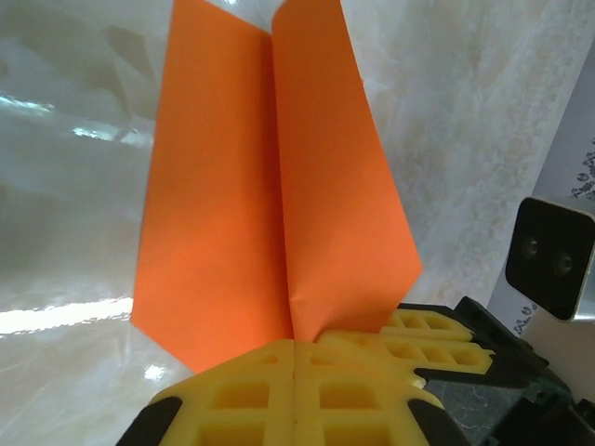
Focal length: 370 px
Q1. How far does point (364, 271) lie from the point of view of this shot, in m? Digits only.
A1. 0.116

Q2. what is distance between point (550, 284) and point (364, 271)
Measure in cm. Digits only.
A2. 7.4

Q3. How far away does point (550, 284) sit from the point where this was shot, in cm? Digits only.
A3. 13.3

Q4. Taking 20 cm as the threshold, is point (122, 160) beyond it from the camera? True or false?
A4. false

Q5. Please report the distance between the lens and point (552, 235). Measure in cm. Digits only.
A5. 13.3

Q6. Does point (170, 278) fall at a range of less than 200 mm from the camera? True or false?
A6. true

